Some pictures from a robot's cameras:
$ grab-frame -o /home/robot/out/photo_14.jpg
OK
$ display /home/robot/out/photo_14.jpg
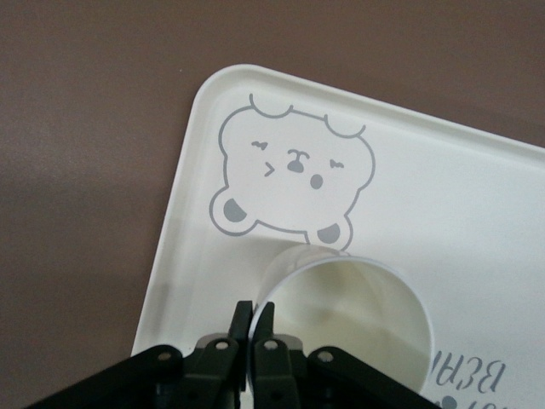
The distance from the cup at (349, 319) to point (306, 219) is 67 mm.
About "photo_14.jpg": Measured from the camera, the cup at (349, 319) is 201 mm away.
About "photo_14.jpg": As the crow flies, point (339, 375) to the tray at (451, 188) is 171 mm.
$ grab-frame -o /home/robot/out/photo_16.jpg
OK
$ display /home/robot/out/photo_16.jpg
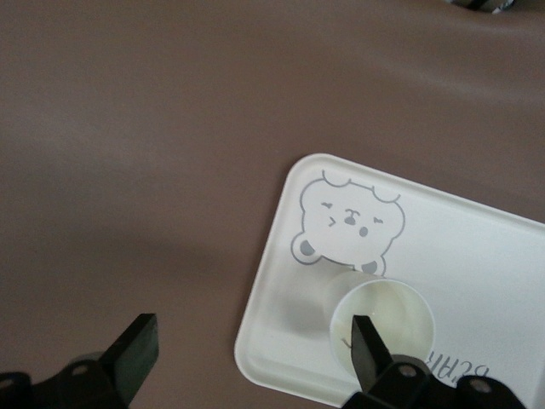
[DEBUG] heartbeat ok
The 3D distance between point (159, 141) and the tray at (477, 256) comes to 323 mm.
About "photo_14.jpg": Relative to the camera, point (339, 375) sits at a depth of 103 mm.
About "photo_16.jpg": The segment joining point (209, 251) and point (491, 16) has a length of 356 mm.
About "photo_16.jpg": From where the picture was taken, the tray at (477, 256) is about 318 mm away.
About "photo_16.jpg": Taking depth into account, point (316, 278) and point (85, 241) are 218 mm apart.
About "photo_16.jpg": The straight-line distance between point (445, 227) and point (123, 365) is 298 mm.
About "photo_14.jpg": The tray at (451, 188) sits 224 mm from the camera.
